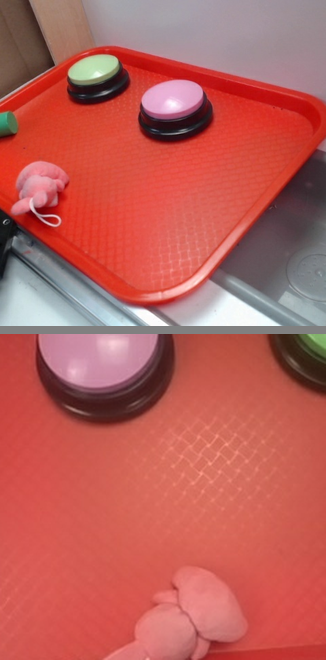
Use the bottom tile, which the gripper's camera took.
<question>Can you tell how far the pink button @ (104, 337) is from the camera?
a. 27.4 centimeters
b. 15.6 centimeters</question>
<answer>a. 27.4 centimeters</answer>
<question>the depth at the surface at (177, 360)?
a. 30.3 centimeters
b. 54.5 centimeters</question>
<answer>a. 30.3 centimeters</answer>
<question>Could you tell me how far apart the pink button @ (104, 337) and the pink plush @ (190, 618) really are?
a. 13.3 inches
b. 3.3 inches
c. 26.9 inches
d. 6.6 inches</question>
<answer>d. 6.6 inches</answer>
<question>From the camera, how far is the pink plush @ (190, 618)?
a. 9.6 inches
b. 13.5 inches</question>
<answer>a. 9.6 inches</answer>
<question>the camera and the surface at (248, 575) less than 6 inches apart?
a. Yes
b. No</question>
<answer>b. No</answer>
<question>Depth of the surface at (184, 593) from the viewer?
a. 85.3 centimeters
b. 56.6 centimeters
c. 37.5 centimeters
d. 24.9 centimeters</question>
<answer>d. 24.9 centimeters</answer>
